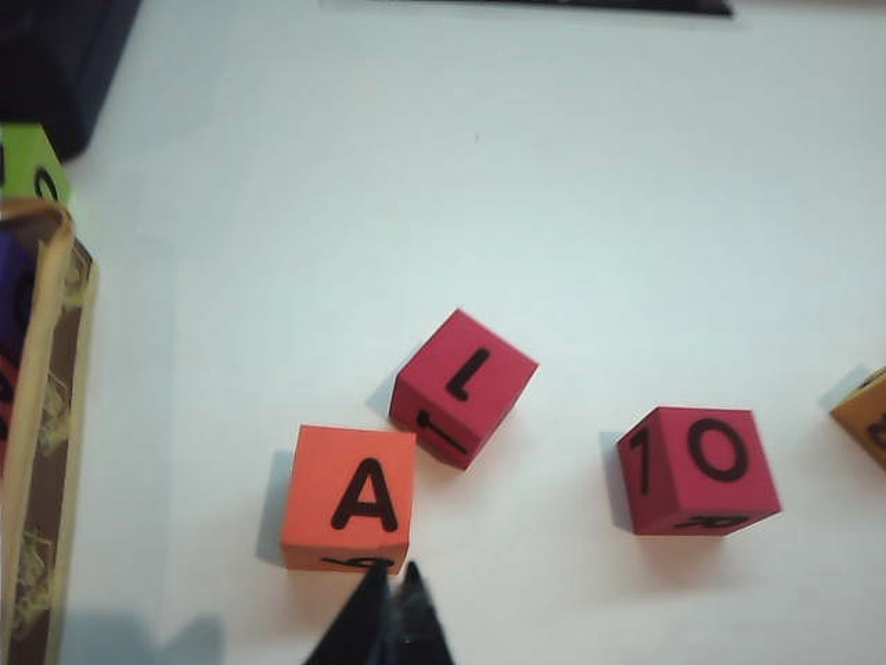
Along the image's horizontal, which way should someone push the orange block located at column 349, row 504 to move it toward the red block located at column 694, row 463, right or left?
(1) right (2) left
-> 1
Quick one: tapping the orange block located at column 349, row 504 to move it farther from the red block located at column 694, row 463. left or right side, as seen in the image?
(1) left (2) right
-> 2
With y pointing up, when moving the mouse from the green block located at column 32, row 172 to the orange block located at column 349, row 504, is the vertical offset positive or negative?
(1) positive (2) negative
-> 2
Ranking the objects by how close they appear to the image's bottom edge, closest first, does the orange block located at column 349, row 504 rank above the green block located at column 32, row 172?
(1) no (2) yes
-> 2
